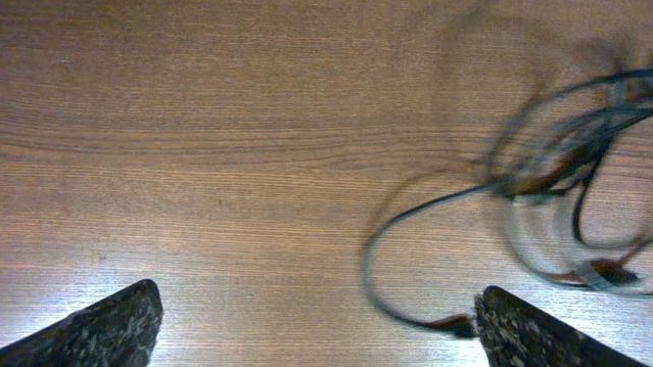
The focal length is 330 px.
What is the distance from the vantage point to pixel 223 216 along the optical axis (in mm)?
305

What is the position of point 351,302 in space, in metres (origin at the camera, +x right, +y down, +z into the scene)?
(0.023, 0.111, 0.310)

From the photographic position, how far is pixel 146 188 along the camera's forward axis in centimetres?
30.3

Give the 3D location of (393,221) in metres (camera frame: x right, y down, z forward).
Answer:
(0.062, 0.035, 0.306)

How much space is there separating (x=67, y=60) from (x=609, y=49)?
49.3cm

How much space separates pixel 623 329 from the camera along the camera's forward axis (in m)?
0.31

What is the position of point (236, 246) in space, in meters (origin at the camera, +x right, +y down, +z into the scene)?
(-0.083, 0.058, 0.306)

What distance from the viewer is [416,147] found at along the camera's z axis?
30.3 cm

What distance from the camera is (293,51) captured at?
0.30m

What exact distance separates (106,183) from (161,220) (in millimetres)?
61

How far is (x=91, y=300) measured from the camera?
308 mm

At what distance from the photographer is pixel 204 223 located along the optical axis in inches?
12.01

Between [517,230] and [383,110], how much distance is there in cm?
16.7

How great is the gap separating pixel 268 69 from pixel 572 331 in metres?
0.29

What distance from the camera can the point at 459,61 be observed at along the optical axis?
300 millimetres

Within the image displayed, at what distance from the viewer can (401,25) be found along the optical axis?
299mm

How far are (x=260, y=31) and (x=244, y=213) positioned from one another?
0.17 metres

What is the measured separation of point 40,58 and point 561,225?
502mm
